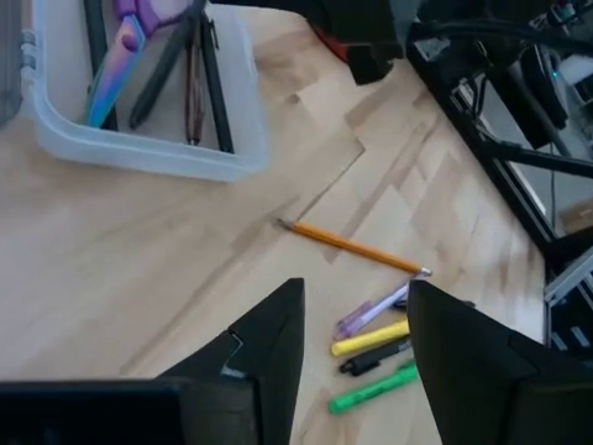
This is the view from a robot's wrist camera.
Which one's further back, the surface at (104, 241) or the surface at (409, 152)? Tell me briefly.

The surface at (409, 152) is further.

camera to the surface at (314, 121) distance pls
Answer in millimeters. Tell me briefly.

377 mm from the camera.

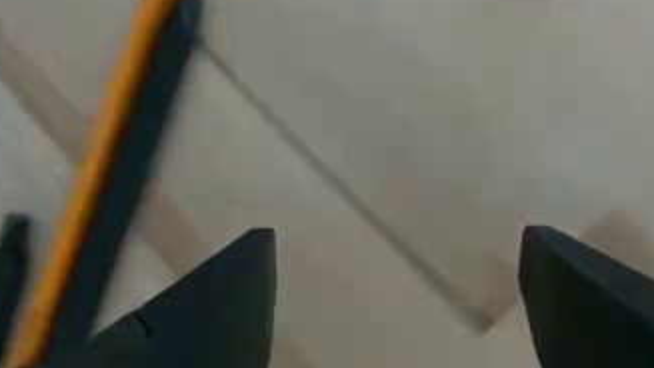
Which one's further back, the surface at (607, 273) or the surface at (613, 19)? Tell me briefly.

The surface at (613, 19) is further.

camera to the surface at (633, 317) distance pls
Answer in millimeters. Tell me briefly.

74 mm from the camera.

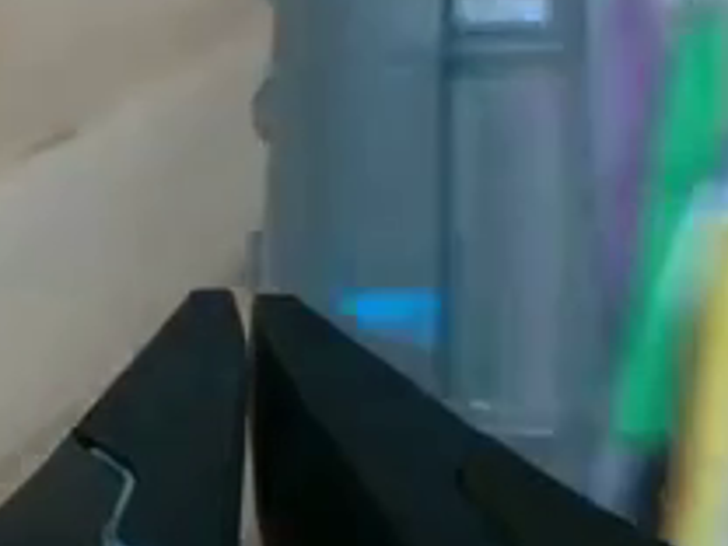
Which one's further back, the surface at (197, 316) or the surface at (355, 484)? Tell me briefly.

The surface at (197, 316) is further.

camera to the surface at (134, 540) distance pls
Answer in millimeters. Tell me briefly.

62 mm from the camera.

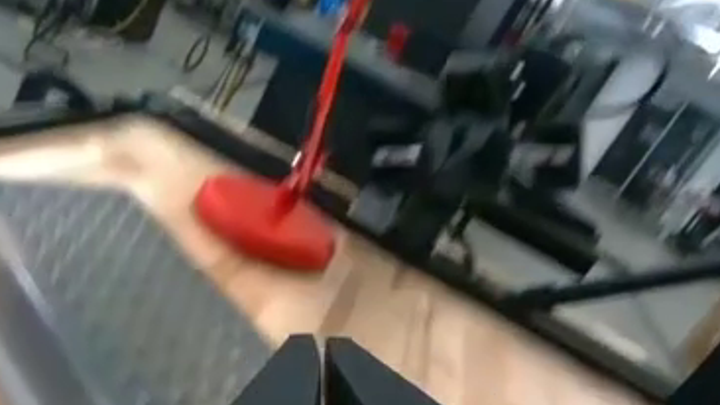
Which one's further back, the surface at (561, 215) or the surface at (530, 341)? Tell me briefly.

The surface at (561, 215) is further.

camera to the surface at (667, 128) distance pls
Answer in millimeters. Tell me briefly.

4788 mm from the camera.

